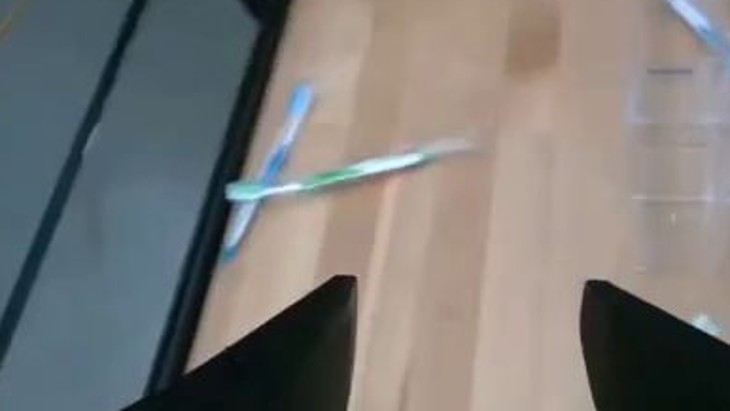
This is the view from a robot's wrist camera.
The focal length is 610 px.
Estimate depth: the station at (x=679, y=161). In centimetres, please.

44.4

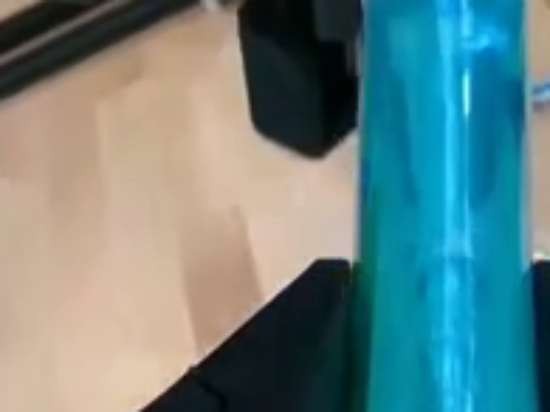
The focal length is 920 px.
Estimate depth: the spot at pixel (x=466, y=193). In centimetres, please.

9.9

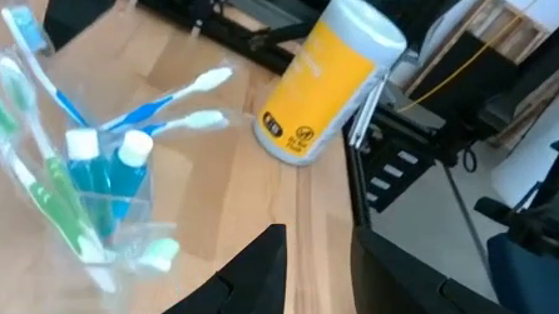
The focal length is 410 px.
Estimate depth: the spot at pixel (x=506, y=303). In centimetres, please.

133.9

